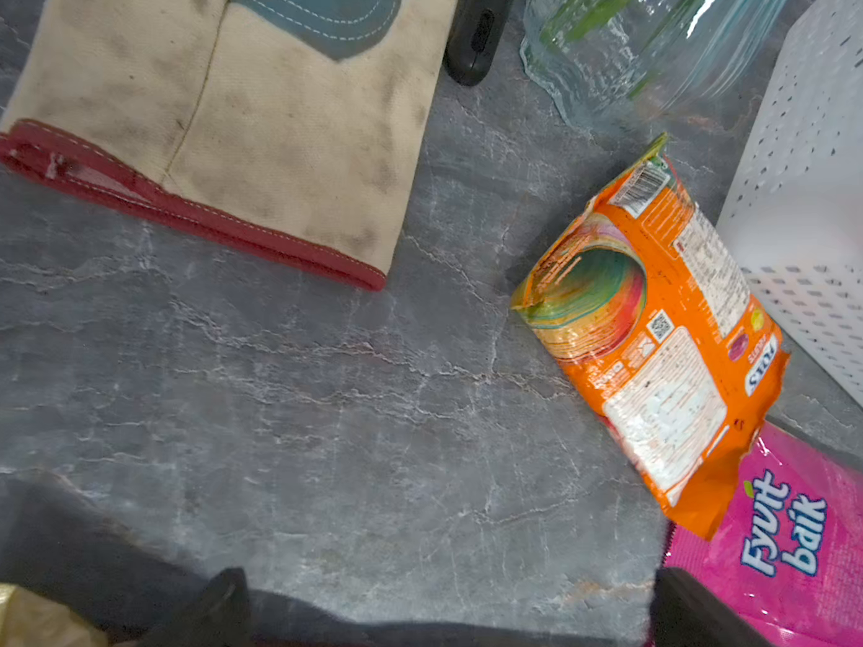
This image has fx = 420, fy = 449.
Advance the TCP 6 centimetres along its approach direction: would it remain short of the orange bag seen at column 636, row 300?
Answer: yes
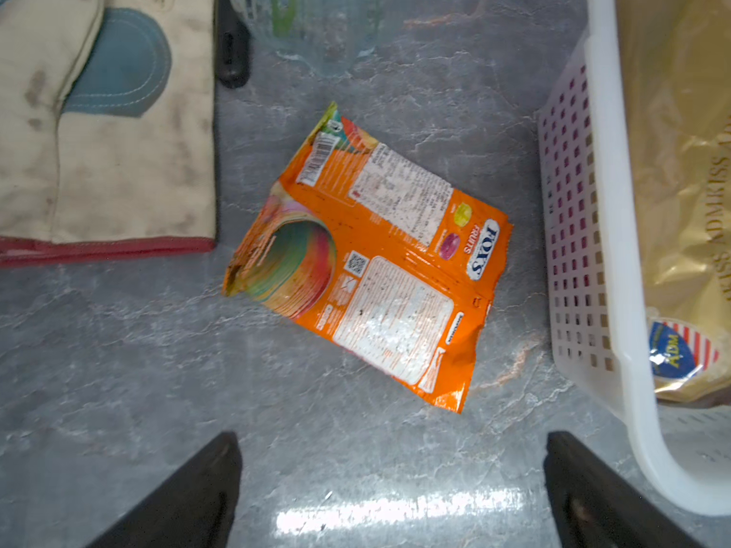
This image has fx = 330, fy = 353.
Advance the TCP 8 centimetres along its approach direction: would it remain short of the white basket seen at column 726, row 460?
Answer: no
